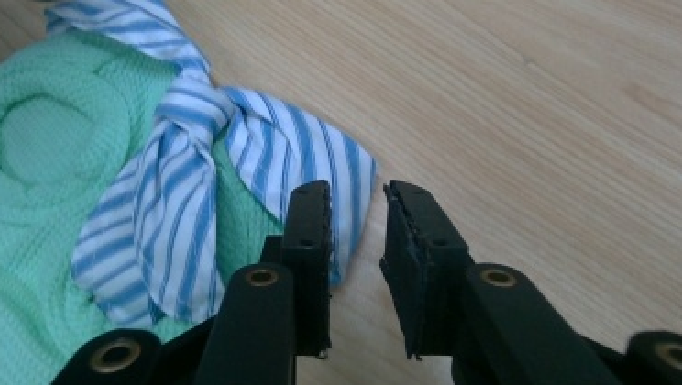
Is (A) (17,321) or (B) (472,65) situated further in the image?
(B) (472,65)

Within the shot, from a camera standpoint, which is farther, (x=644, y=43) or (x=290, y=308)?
(x=644, y=43)

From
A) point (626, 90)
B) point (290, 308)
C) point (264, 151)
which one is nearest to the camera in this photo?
point (290, 308)

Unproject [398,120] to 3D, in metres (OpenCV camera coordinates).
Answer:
(0.021, -0.027, 0.150)

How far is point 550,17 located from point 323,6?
0.09 m

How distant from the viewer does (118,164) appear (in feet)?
0.45

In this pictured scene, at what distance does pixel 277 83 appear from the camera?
0.521ft

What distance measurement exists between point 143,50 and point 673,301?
0.19m

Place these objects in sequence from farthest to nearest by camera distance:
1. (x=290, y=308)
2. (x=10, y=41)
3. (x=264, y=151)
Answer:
1. (x=10, y=41)
2. (x=264, y=151)
3. (x=290, y=308)

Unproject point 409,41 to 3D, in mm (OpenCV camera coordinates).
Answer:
(28, -61, 162)

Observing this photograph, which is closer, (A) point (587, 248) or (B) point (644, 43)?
(A) point (587, 248)

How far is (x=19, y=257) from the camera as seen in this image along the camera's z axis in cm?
13.2

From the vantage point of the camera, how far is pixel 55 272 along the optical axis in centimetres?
12.8

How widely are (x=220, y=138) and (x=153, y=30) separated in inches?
2.18

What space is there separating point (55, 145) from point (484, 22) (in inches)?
6.94

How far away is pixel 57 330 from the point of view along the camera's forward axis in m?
0.12

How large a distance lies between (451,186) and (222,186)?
77 mm

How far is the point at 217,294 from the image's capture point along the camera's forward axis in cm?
9.5

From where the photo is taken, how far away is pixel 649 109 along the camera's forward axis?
146 millimetres

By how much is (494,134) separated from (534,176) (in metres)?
0.02

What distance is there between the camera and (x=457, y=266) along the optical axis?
7.5cm

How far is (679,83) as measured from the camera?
14.8cm

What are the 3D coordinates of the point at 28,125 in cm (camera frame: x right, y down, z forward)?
(-12.5, -2.7, 15.2)
